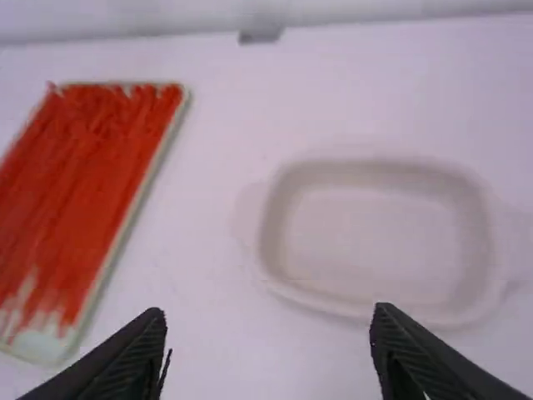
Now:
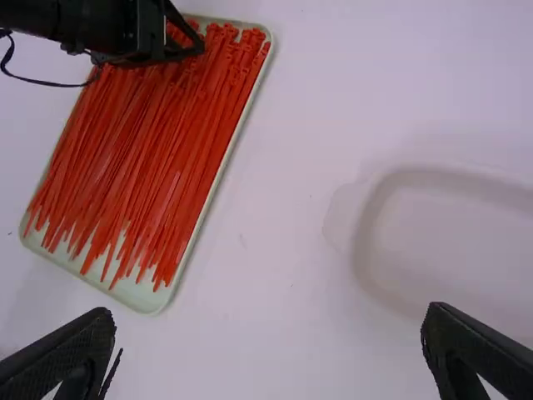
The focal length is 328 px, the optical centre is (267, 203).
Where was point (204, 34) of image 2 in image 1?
[127, 95]
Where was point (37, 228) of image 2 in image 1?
out of view
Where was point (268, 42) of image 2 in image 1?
[182, 92]
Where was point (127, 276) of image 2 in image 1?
[29, 326]
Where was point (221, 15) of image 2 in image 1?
[141, 78]
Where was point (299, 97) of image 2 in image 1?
[211, 131]
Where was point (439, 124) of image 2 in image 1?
[332, 134]
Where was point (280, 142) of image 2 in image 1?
[195, 170]
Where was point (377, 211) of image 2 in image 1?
[288, 212]
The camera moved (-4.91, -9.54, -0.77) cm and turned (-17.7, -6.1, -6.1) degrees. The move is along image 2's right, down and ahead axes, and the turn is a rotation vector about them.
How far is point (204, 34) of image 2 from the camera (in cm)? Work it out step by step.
In image 1: (127, 95)
Lens distortion: small
Corrected for the turn = (127, 95) rotated by (17.7, 6.1, 6.1) degrees = (166, -42)
Shift in y = -42 - 34 = -76 px
Pixels from centre = -42 - 203 = -245 px
Depth = (focal length * move down - pixels from centre * move ahead) / shift = (328 * (-9.54) - (-245) * (-0.77)) / (-76) = (-3129.12 - 188.65) / (-76) = -3317.77 / (-76) = 43.7 cm
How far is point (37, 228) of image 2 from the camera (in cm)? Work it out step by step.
In image 1: out of view, so can't triangulate
Depth: about 44.7 cm
